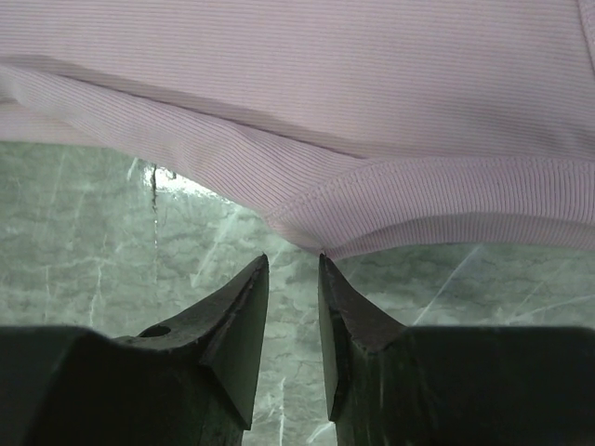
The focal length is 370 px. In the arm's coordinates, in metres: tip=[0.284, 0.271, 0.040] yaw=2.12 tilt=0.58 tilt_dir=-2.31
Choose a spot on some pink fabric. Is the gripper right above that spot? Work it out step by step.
Pink fabric: pixel (375, 124)
Going straight down, the gripper lands at: (301, 249)
Gap right in the image ≈ 0.030 m
Gap up in the image ≈ 0.055 m
Image right, in the arm's axes = (cos(yaw), sin(yaw)) = (cos(2.12), sin(2.12)) = (-0.522, 0.853)
Image up, in the arm's axes = (-sin(yaw), cos(yaw)) = (-0.853, -0.522)
Move = gap right × image right + gap up × image up = 0.030 × (-0.522, 0.853) + 0.055 × (-0.853, -0.522) = (-0.063, -0.003) m
Goal = tip + move = (0.284, 0.271) + (-0.063, -0.003) = (0.221, 0.268) m
Distance to move = √((-0.063)² + (-0.003)²) = 0.063 m
Lined up (within 0.02 m)? 0.063 ≥ 0.02, so no
